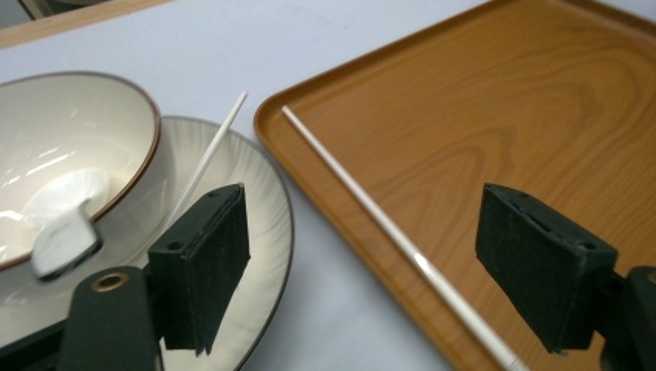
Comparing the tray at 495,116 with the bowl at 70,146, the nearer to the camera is the bowl.
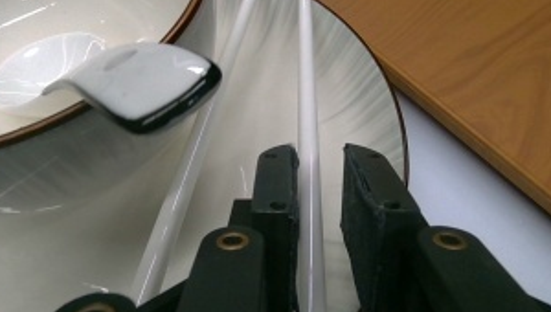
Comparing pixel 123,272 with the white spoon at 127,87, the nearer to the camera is the white spoon at 127,87.
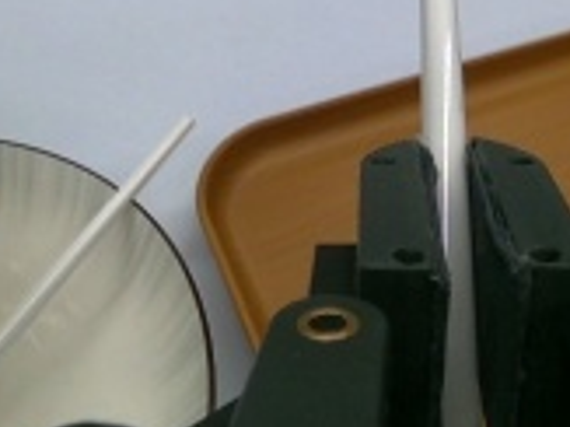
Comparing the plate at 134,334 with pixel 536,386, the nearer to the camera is pixel 536,386.
